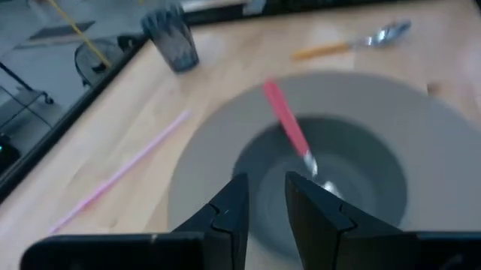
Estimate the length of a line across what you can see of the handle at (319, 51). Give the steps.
Actual span ≈ 10.5 cm
Endpoints: (291, 56), (350, 46)
Span in pixels = sqrt((350 - 291)^2 + (56 - 46)^2) = 60 px
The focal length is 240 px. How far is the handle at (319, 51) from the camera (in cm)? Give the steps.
Depth = focal length * actual span / span in pixels = 240 * 10.5 / 60 = 42.0 cm
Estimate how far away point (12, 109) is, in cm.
260.1
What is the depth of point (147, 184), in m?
0.35
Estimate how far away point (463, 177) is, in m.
0.24
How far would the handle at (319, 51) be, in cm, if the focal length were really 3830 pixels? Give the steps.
Depth = focal length * actual span / span in pixels = 3830 * 10.5 / 60 = 670.2 cm
